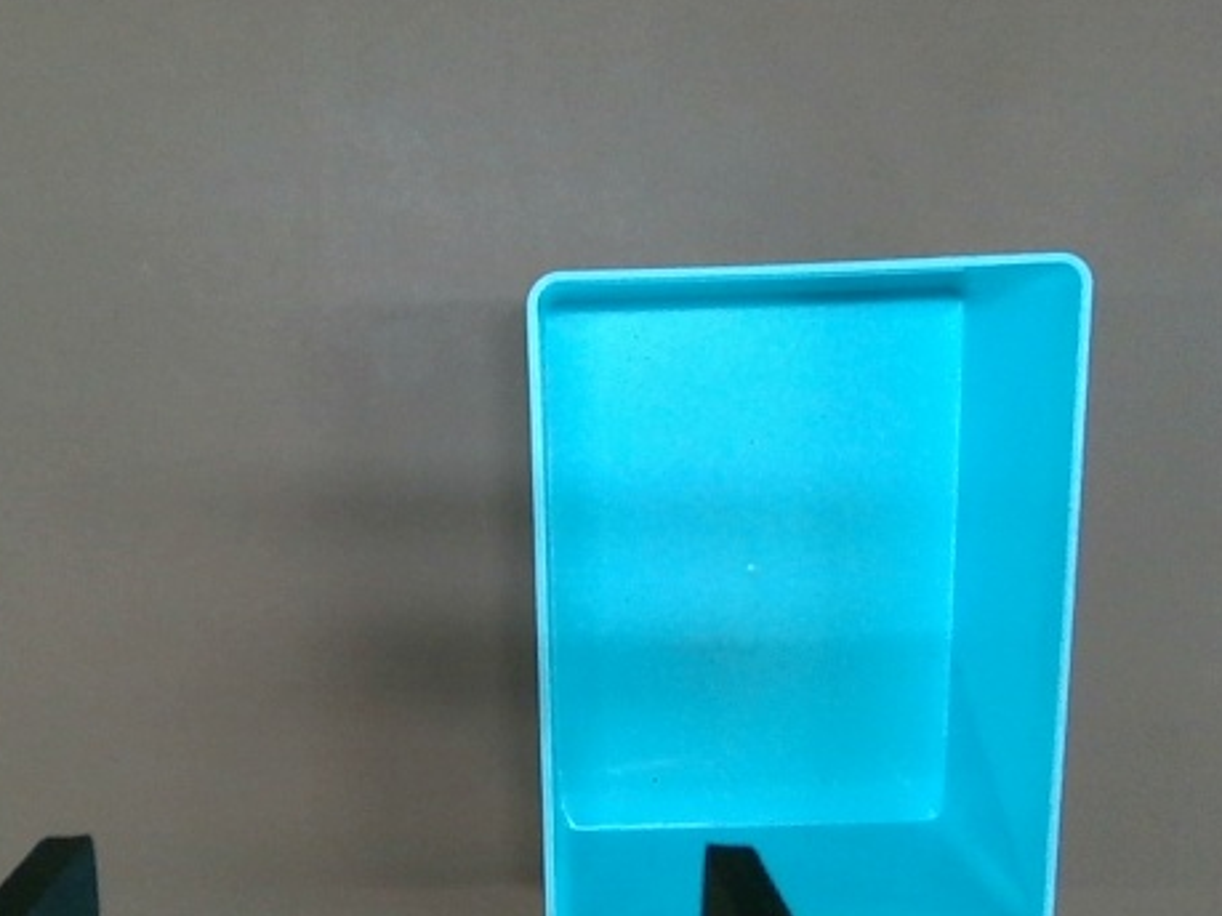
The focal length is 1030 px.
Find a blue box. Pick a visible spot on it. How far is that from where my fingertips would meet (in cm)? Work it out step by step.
Where the fingertips would meet: pixel (410, 872), depth ≈ 16.4 cm
Blue box: pixel (1018, 656), depth ≈ 49.5 cm
Forward = object depth - fingertip depth = 49.5 - 16.4 = 33.1 cm
Right of the fingertips ≈ 27.2 cm
Down from the fingertips ≈ 1.7 cm
Distance = √(forward² + right² + down²) = √(33.1² + 27.2² + 1.7²) = 42.9 cm
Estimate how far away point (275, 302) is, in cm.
54.7
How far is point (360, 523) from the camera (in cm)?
56.4
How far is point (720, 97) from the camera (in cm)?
52.4
